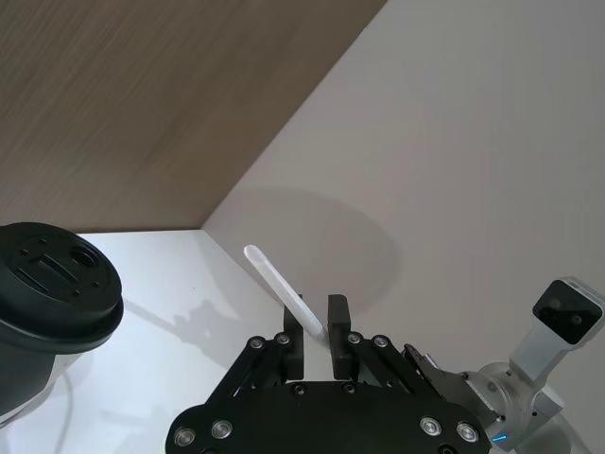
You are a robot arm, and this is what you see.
Question: Depth to point [70, 410], please.
(1) 0.265m (2) 0.553m (3) 0.127m
Answer: (1)

Question: camera to point [203, 431] distance pls
(1) 0.123m (2) 0.082m
Answer: (1)

Question: How much farther away does point [301, 249] sit than point [54, 357]?
(1) 0.326m (2) 0.529m
Answer: (2)

Question: Need the farther of point [456, 59] and point [543, 373] from the camera.
(1) point [456, 59] (2) point [543, 373]
Answer: (1)

Question: How far does the camera sit from point [417, 165]?
(1) 1.325m (2) 0.661m (3) 0.165m (4) 0.330m
Answer: (2)

Question: Roughly how far is point [543, 373] from point [70, 410] in the actual scene?
(1) 0.229m (2) 0.393m
Answer: (2)

